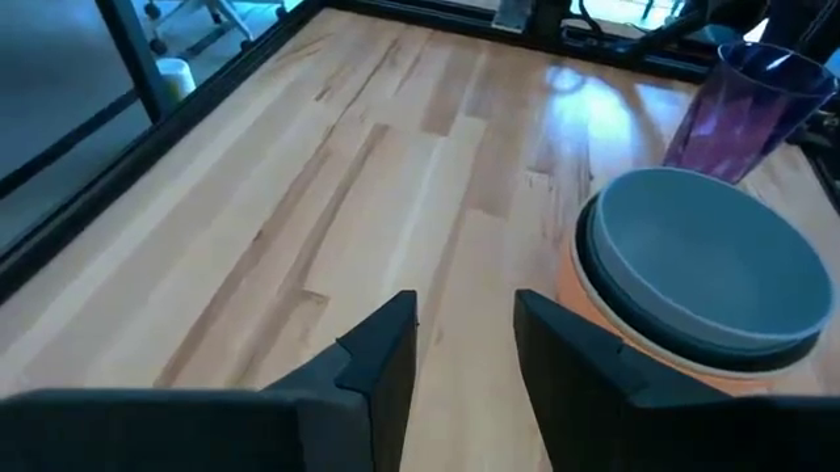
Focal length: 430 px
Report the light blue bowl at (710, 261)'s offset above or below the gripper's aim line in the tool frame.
down: 0.072 metres
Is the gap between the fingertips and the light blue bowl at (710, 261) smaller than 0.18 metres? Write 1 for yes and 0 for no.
0
